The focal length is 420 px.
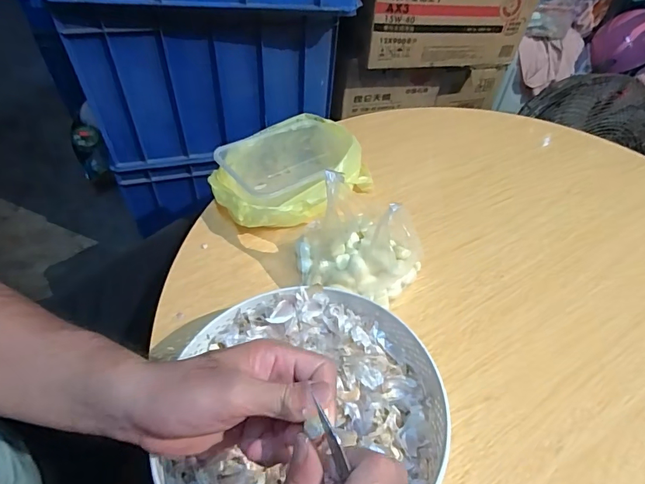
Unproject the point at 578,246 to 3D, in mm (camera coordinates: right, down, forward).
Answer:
(367, 6, 569)

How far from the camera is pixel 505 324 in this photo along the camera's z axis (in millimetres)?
479

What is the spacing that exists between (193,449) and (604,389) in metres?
0.413

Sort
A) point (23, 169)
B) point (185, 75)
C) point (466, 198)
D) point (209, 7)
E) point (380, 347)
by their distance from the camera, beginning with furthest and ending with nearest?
point (23, 169) > point (185, 75) > point (209, 7) > point (466, 198) > point (380, 347)

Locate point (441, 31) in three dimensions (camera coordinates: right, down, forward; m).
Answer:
(0.259, -0.456, 0.887)

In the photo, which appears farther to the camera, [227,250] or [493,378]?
[227,250]

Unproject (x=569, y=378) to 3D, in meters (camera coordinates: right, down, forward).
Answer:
(0.269, 0.148, 0.433)

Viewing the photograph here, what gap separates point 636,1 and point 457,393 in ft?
5.398

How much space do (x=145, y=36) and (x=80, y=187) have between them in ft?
2.589

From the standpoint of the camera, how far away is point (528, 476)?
36.7cm

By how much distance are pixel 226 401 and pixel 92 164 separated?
1.180m

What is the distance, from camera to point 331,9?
0.728 metres

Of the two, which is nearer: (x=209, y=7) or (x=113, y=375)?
(x=113, y=375)

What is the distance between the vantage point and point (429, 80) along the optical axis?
40.84 inches

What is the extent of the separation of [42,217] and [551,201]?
1324 mm

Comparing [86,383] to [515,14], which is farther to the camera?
[515,14]

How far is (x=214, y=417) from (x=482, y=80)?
1.162m

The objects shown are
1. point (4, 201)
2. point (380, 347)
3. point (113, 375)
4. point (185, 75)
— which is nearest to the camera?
point (113, 375)

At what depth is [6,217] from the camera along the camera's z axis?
127.4cm

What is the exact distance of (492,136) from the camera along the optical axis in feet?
2.520

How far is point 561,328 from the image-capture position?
47.7 centimetres

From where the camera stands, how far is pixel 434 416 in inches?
14.79

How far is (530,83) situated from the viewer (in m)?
1.344
